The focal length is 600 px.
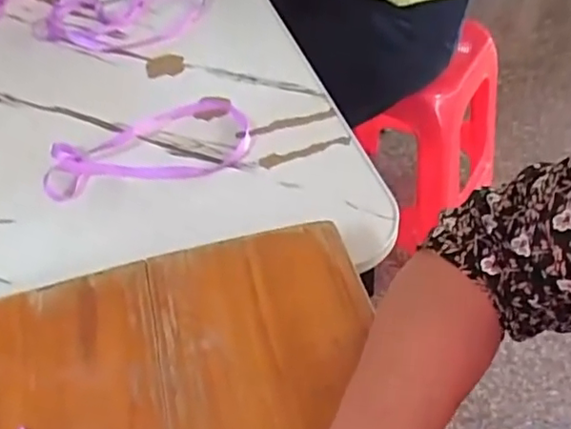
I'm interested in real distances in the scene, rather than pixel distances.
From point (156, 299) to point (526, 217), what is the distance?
24.6 cm

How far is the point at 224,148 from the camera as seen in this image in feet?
1.962

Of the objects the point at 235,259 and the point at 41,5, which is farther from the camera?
the point at 41,5

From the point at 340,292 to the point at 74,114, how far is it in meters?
0.386

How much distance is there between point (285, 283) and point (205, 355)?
0.243 feet

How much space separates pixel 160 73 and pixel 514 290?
20.12 inches

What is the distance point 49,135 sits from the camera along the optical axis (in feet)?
2.027

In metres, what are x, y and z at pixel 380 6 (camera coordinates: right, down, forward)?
(0.149, -0.316, 0.947)

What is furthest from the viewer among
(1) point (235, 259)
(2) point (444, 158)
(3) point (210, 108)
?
(2) point (444, 158)

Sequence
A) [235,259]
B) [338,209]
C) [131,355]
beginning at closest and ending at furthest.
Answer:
[131,355] < [235,259] < [338,209]

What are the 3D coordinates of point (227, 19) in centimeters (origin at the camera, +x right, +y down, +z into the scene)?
(-6.7, -23.0, 75.6)

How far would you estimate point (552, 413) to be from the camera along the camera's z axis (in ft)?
3.572

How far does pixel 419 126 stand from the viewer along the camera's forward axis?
1137mm

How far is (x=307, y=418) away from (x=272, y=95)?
41.5 cm

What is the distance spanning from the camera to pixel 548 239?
29.9cm

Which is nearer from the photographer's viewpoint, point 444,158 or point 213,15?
point 213,15

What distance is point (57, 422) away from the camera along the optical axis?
1.177 ft

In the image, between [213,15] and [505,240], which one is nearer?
[505,240]

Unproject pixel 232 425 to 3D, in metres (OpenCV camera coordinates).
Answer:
(-0.031, 0.125, 0.349)

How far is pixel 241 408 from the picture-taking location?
1.167 ft

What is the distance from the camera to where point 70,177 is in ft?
1.878

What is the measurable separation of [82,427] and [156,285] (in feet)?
0.355

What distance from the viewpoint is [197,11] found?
781 millimetres
